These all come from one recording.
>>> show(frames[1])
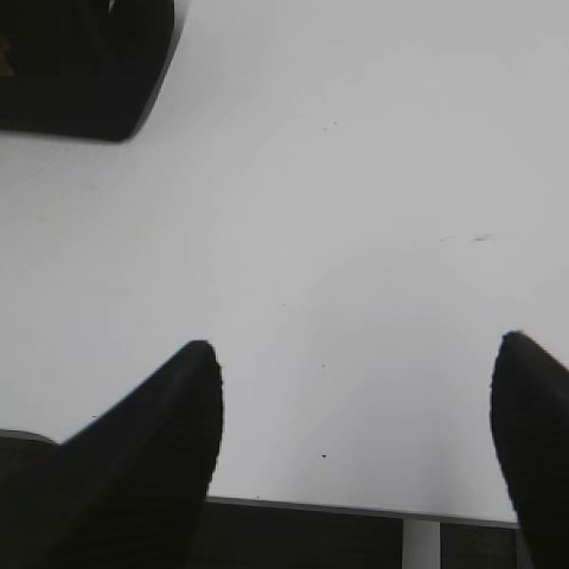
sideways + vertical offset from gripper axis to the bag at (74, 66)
19.2 centimetres to the left and 2.9 centimetres up, roughly.
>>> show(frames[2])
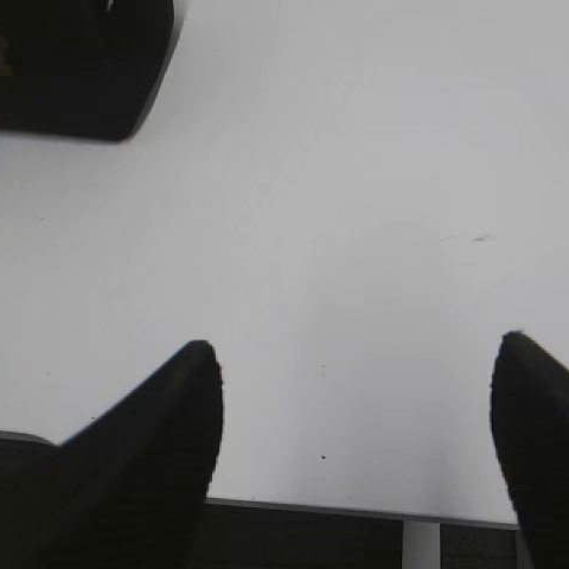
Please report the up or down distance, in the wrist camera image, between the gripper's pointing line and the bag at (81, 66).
Move 2.9 centimetres up.
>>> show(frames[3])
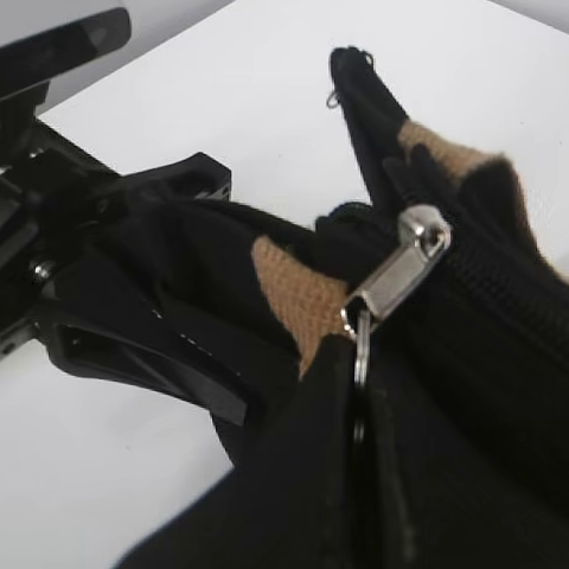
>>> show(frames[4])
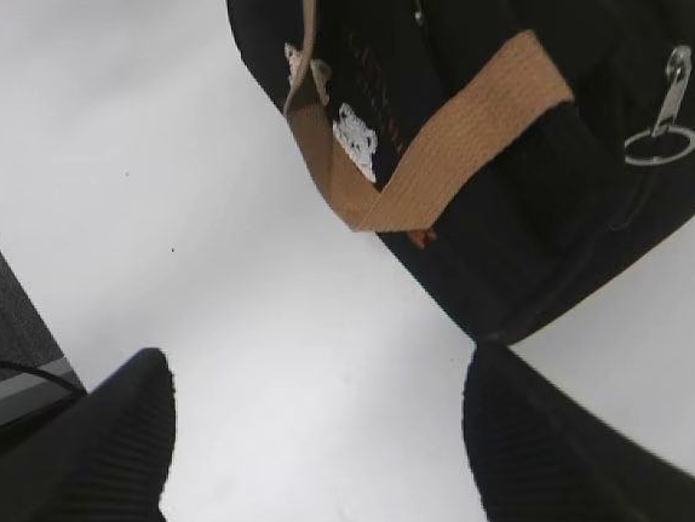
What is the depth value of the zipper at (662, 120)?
It's 19.9 centimetres away.
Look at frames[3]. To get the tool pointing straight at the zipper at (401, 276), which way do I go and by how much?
About 0.7 centimetres to the right and 2.8 centimetres up.
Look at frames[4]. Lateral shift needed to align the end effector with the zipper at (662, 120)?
Approximately 11.6 centimetres to the right.
